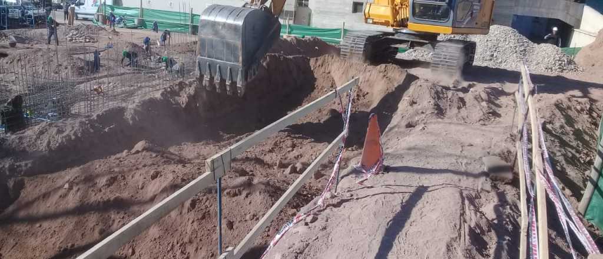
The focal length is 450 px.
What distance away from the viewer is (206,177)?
304cm

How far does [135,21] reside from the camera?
30812mm

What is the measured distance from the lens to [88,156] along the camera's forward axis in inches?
301

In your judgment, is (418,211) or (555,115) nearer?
(418,211)

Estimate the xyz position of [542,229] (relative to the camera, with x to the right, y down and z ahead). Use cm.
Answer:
(172, 71, 322)

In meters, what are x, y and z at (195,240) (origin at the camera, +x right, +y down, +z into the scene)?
(-1.34, 1.40, 5.70)

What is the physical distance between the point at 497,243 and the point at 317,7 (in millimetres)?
29478

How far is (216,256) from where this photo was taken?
219 inches

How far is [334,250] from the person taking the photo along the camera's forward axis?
13.9 ft

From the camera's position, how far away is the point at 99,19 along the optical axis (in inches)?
1227

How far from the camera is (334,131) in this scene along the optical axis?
10156 millimetres

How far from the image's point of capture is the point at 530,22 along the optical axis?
113 ft

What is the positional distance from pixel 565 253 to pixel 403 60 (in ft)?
35.9

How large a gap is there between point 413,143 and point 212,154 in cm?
362

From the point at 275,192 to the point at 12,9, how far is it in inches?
1090

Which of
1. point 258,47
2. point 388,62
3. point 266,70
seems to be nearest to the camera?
point 258,47

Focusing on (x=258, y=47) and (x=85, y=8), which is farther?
(x=85, y=8)

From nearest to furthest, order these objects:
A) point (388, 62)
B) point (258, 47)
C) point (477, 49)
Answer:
point (258, 47) < point (388, 62) < point (477, 49)

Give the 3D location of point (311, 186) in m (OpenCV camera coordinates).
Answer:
(0.16, 0.86, 6.86)

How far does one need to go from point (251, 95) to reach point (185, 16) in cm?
1875

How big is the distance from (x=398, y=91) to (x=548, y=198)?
16.4ft

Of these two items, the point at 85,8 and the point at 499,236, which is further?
the point at 85,8

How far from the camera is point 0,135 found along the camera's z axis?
25.2 ft
